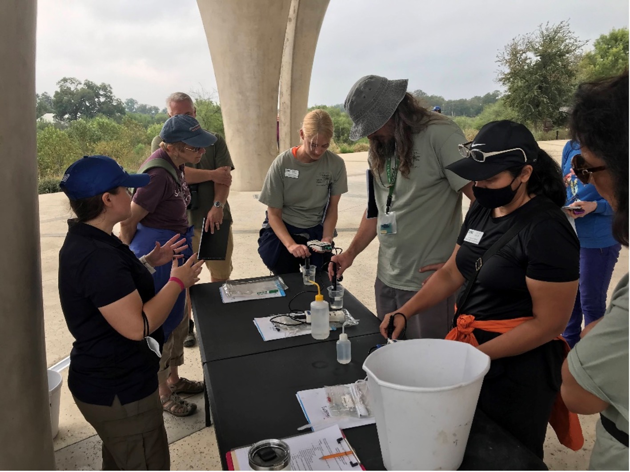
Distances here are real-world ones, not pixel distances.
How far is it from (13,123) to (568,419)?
216cm

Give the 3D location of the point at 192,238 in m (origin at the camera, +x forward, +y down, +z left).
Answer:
(3.29, 0.02, 0.92)

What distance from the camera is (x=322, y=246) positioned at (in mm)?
2562

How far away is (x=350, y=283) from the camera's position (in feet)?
15.5

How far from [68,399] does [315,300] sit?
5.82 feet

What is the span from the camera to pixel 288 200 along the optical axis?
2.90 meters

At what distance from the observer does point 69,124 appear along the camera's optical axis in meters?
16.0

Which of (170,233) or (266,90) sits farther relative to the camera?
(266,90)

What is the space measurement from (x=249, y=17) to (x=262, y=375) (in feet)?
29.6

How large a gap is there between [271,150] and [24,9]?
29.4ft

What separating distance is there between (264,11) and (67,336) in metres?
7.75

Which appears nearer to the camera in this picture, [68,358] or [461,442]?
[461,442]

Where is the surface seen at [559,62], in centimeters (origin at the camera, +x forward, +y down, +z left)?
(2111, -835, -1173)

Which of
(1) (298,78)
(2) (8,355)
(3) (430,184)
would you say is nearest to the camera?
(2) (8,355)

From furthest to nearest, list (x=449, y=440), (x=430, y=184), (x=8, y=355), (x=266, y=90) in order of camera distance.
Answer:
1. (x=266, y=90)
2. (x=430, y=184)
3. (x=8, y=355)
4. (x=449, y=440)

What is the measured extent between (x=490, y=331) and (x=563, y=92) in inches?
928

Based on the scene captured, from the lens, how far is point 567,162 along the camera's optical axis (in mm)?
2895

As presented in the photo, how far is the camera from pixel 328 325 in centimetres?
184

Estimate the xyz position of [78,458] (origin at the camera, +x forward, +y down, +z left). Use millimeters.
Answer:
(2195, 1115, 1184)

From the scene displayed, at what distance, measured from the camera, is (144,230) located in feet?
7.96

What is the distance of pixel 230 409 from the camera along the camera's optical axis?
1370 millimetres

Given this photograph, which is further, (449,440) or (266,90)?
(266,90)

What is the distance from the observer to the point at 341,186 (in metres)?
3.00
